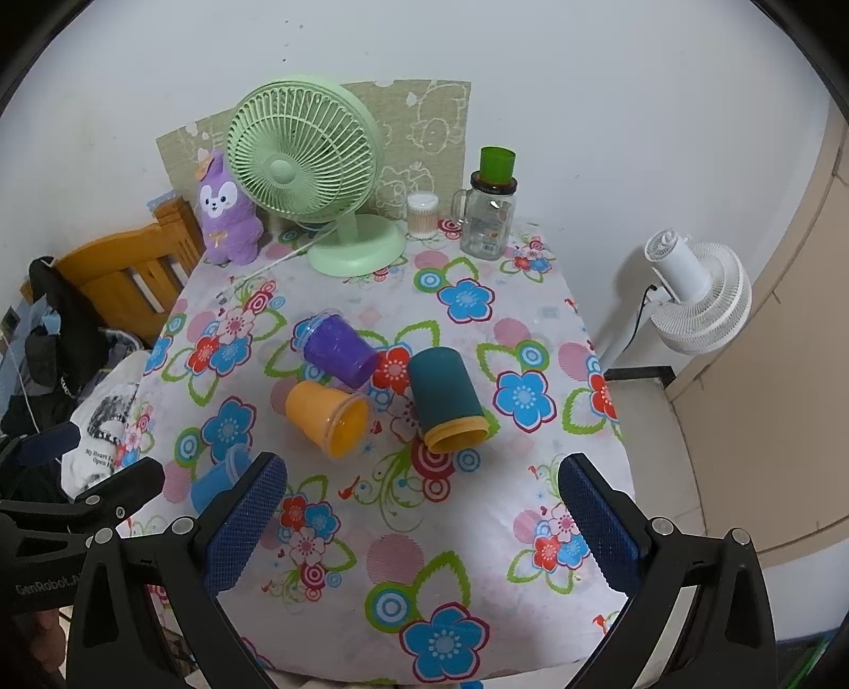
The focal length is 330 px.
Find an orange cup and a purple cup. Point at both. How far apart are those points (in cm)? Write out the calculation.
Orange cup: at (331, 417), depth ≈ 29.6 cm
Purple cup: at (331, 345), depth ≈ 35.8 cm
Offset in the image plane ≈ 7.2 cm
Depth offset = 35.8 - 29.6 = 6.2 cm
Distance = √(offset in the image plane² + depth offset²) = √(7.2² + 6.2²) = 9.5 cm
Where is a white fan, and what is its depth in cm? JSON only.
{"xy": [696, 288], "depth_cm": 49.6}
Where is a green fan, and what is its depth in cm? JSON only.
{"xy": [305, 147], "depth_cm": 28.4}
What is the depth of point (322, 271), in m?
0.513
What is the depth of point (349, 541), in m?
0.291
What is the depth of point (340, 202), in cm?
36.6
